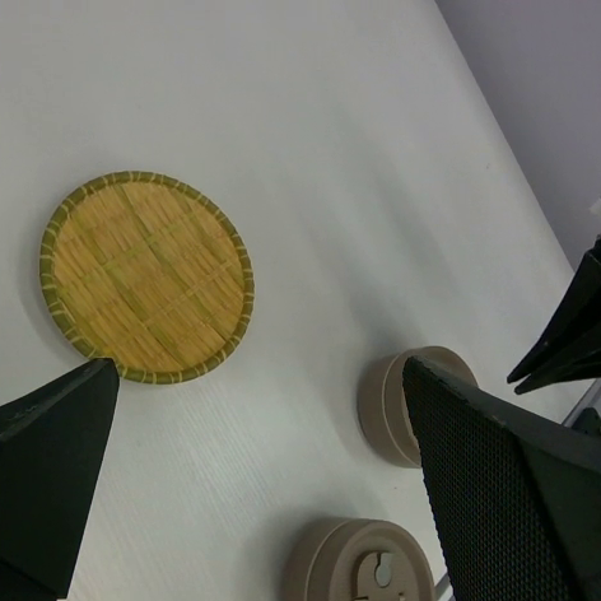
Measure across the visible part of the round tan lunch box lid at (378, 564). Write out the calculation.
Physical size: about 11.7 cm
Endpoints: (287, 564), (428, 564)
Apparent size = 428 - 287 = 141 px
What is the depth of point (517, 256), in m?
0.72
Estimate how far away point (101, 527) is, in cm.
34.8
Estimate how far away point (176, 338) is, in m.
0.40
